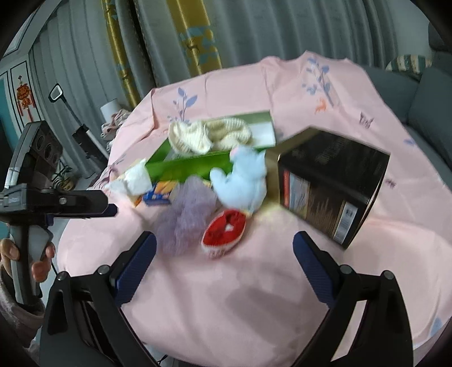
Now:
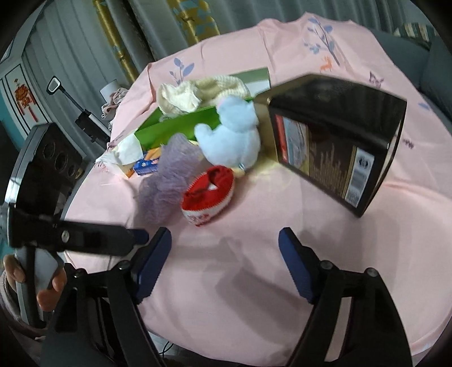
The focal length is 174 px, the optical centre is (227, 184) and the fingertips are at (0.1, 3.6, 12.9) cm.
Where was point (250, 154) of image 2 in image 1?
[258, 200]
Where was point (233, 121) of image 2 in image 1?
[246, 172]
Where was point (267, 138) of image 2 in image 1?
[273, 186]
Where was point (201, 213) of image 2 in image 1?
[220, 248]
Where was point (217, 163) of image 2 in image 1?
[231, 206]
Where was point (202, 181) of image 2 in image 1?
[220, 223]
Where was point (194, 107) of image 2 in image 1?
[204, 149]
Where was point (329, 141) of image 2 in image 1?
[325, 195]
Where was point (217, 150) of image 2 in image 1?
[232, 196]
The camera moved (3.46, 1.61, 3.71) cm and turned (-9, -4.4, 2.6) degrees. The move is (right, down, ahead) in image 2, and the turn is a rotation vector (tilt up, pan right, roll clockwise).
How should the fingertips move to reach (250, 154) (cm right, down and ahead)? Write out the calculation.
In image 1: (258, 200)
Lens distortion: small
Corrected for the turn = (258, 200) rotated by (9, 4.4, -2.6) degrees = (272, 171)
Shift in x = 272 − 250 = 22 px
Pixels from centre = 272 − 227 = 45 px
Depth = (focal length × move right − pixels from centre × move ahead) ÷ shift = (174 × 3.46 − 45 × 3.71) ÷ 22 = (602.04 − 166.95) ÷ 22 = 435.09 ÷ 22 = 19.8 cm
Right of the camera = (x − centre x) × depth ÷ focal length = (250 − 227) × 19.8 ÷ 174 = 2.6 cm
Down from the camera = (y − centre y) × depth ÷ focal length = (154 − 184) × 19.8 ÷ 174 = -3.4 cm
From the fingertips = (right, down, depth) − fingertips = (2.6, -3.4, 19.8) − (0.1, 3.6, 12.9) = (2.5, -7.0, 6.9) cm
Between the fingers? no
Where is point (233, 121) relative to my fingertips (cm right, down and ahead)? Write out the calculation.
In image 1: (246, 172)
Lens distortion: small
Corrected for the turn = (246, 172) rotated by (9, 4.4, -2.6) degrees = (259, 142)
Shift in x = 259 − 233 = 26 px
Pixels from centre = 259 − 227 = 32 px
Depth = (focal length × move right − pixels from centre × move ahead) ÷ shift = (174 × 3.46 − 32 × 3.71) ÷ 26 = (602.04 − 118.72) ÷ 26 = 483.32 ÷ 26 = 18.6 cm
Right of the camera ≈ 0.7 cm
Down from the camera ≈ -7.1 cm
From the fingertips = (right, down, depth) − fingertips = (0.7, -7.1, 18.6) − (0.1, 3.6, 12.9) = (0.6, -10.7, 5.7) cm
Between the fingers? no
